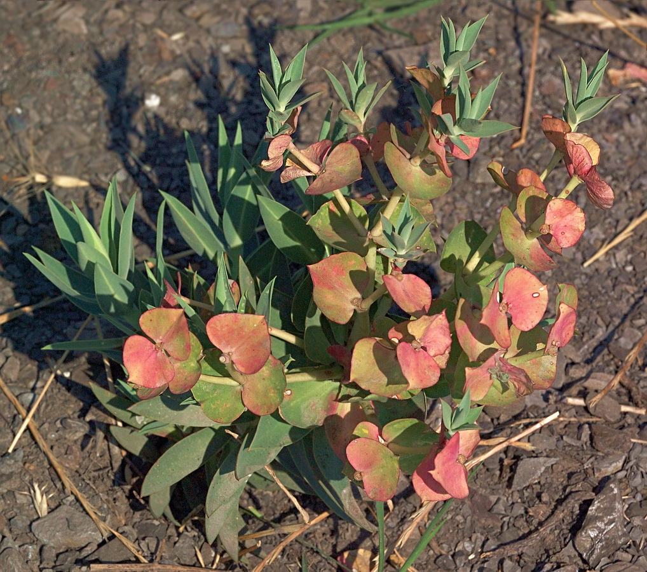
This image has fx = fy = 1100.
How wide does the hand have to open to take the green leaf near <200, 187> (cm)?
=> 1.5 cm.
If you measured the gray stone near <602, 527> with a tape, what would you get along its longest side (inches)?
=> 1.7 in.
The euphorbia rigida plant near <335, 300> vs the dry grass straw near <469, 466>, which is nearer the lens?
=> The euphorbia rigida plant.
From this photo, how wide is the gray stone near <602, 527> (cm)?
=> 2.2 cm.
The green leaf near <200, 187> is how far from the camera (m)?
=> 0.575 m.
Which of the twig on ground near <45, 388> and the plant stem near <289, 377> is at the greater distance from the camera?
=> The twig on ground.
